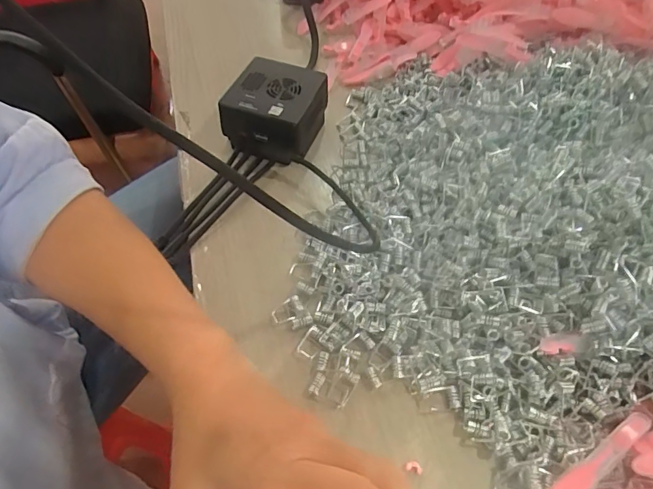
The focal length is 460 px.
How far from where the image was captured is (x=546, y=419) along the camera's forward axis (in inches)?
11.09

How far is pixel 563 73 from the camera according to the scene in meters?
0.39

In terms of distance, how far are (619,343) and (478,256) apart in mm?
101

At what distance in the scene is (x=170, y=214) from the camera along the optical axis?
448mm

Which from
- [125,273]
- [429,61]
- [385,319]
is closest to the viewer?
[125,273]

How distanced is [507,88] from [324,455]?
346 mm

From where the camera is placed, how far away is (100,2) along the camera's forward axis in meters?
1.27

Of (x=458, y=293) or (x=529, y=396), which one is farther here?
(x=458, y=293)

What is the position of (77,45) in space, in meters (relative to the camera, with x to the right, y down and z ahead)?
(-0.693, -0.553, 1.291)

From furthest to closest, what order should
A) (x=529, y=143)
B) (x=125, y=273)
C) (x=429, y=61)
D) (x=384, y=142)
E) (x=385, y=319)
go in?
(x=429, y=61) → (x=384, y=142) → (x=529, y=143) → (x=385, y=319) → (x=125, y=273)

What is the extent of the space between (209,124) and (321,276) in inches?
8.33

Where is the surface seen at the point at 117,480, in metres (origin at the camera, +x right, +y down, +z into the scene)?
(-0.209, 0.236, 0.467)

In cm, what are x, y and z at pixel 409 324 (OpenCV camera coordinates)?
(5.7, 5.5, 31.8)

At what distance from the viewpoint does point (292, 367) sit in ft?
1.00

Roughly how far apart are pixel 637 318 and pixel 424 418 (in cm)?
15.0

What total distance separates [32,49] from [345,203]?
730mm

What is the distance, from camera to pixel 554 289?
1.009 ft

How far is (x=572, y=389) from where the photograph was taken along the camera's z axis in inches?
11.36

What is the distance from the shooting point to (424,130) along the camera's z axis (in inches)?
15.92

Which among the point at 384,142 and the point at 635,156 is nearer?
the point at 635,156

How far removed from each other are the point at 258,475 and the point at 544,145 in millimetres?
316

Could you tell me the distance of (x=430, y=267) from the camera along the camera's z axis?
13.10 inches

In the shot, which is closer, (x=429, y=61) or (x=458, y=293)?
(x=458, y=293)
